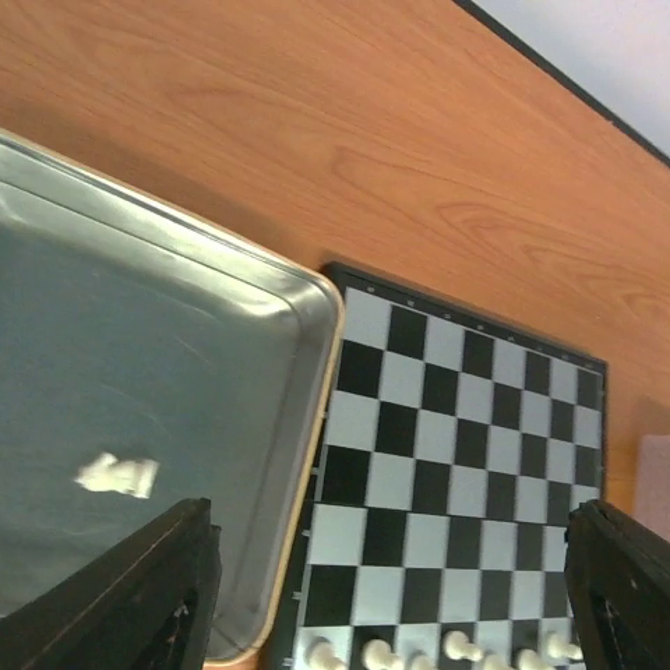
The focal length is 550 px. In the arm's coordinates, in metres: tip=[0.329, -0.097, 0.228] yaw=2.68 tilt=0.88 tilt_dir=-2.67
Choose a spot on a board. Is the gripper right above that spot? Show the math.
Board: pixel (461, 450)
Going straight down, the gripper lands at: (143, 492)
Error right in the picture ≈ 0.196 m
Error up in the picture ≈ 0.024 m
Picture right, in the arm's axes = (cos(yaw), sin(yaw)) = (cos(2.68), sin(2.68)) = (-0.895, 0.445)
Picture up, in the arm's axes = (-sin(yaw), cos(yaw)) = (-0.445, -0.895)
Move = error right * picture right + error up * picture up = 0.196 * (-0.895, 0.445) + 0.024 * (-0.445, -0.895) = (-0.186, 0.066) m
Target = tip + move = (0.329, -0.097) + (-0.186, 0.066) = (0.143, -0.031) m
Length of the move = sqrt((-0.186)^2 + 0.066^2) = 0.197 m
Lined up (within 0.02 m)? 0.197 >= 0.02, so no
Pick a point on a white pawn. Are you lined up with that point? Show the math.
White pawn: pixel (457, 648)
Going straight down, the gripper lands at: (143, 492)
Error right in the picture ≈ 0.186 m
Error up in the picture ≈ -0.096 m
Picture right, in the arm's axes = (cos(yaw), sin(yaw)) = (cos(2.68), sin(2.68)) = (-0.895, 0.445)
Picture up, in the arm's axes = (-sin(yaw), cos(yaw)) = (-0.445, -0.895)
Move = error right * picture right + error up * picture up = 0.186 * (-0.895, 0.445) + (-0.096) * (-0.445, -0.895) = (-0.124, 0.169) m
Target = tip + move = (0.329, -0.097) + (-0.124, 0.169) = (0.205, 0.072) m
Length of the move = sqrt((-0.124)^2 + 0.169^2) = 0.210 m
Lined up (within 0.02 m)? 0.210 >= 0.02, so no
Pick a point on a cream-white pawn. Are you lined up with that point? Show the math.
Cream-white pawn: pixel (556, 648)
Going straight down, the gripper lands at: (143, 492)
Error right in the picture ≈ 0.276 m
Error up in the picture ≈ -0.111 m
Picture right, in the arm's axes = (cos(yaw), sin(yaw)) = (cos(2.68), sin(2.68)) = (-0.895, 0.445)
Picture up, in the arm's axes = (-sin(yaw), cos(yaw)) = (-0.445, -0.895)
Move = error right * picture right + error up * picture up = 0.276 * (-0.895, 0.445) + (-0.111) * (-0.445, -0.895) = (-0.198, 0.222) m
Target = tip + move = (0.329, -0.097) + (-0.198, 0.222) = (0.131, 0.125) m
Length of the move = sqrt((-0.198)^2 + 0.222^2) = 0.297 m
Lined up (within 0.02 m)? 0.297 >= 0.02, so no
